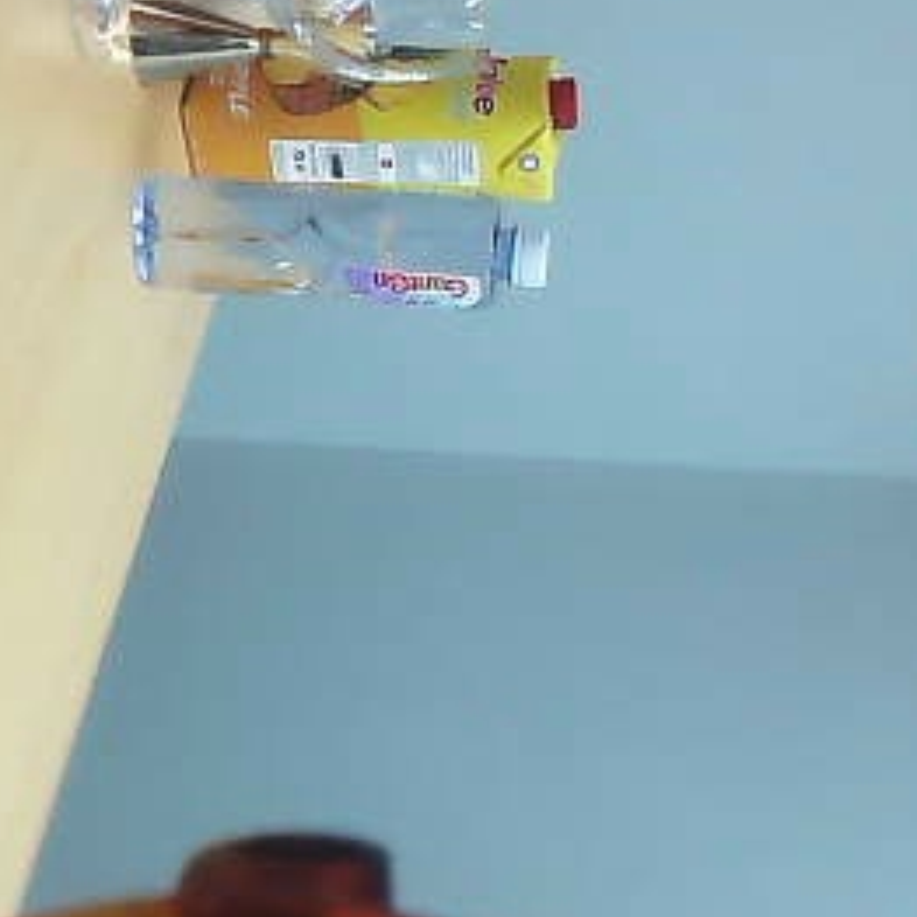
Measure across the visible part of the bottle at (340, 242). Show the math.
Actual span: about 6.2 cm
Endpoints: (337, 294), (344, 189)
Span in the image = sqrt((344 - 337)^2 + (294 - 189)^2) = 105 px
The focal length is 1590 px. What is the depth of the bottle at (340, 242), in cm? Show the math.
Depth = focal length * actual span / span in the image = 1590 * 6.2 / 105 = 93.9 cm
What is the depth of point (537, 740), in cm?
233.5
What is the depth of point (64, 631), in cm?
83.8
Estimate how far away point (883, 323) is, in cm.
243.5
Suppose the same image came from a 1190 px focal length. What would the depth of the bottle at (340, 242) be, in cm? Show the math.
Depth = focal length * actual span / span in the image = 1190 * 6.2 / 105 = 70.3 cm
